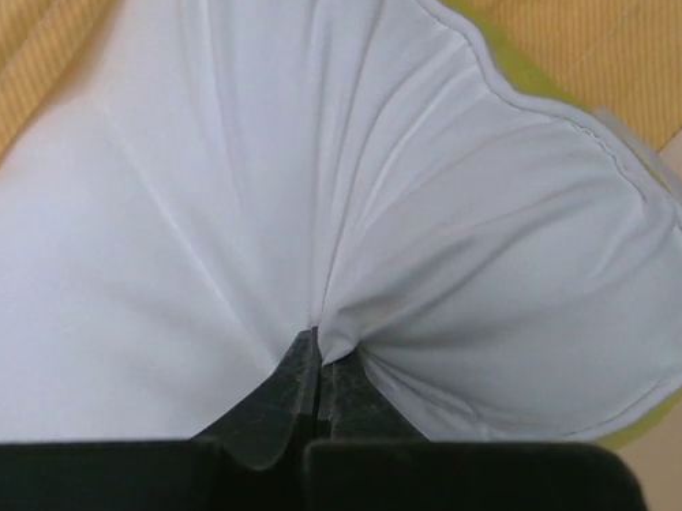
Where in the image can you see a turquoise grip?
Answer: no turquoise grip in view
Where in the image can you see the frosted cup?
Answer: frosted cup not found
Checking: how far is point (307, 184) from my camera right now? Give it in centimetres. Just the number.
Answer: 19.8
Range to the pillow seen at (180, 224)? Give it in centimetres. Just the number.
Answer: 21.9
